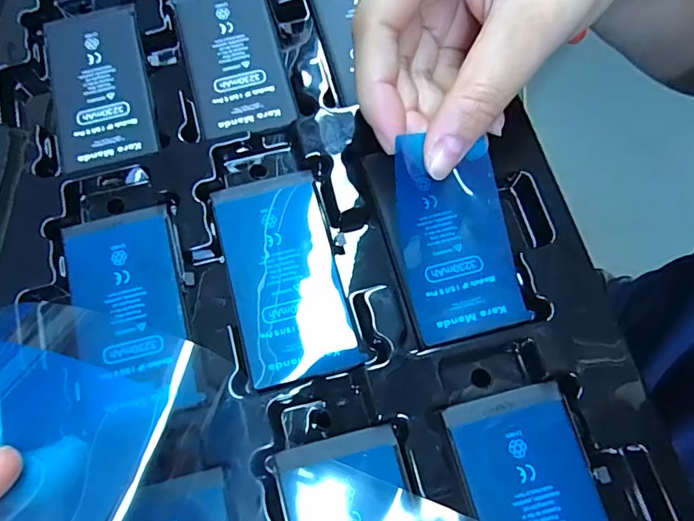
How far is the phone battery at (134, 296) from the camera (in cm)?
18.8
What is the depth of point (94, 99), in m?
0.21
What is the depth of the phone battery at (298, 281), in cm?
19.1
